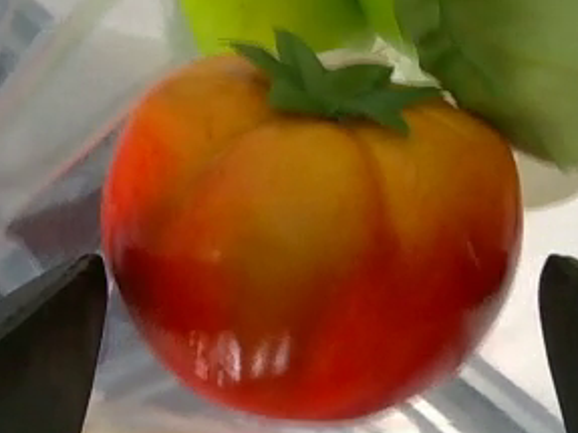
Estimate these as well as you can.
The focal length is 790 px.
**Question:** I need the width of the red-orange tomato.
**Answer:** ~5.1 cm

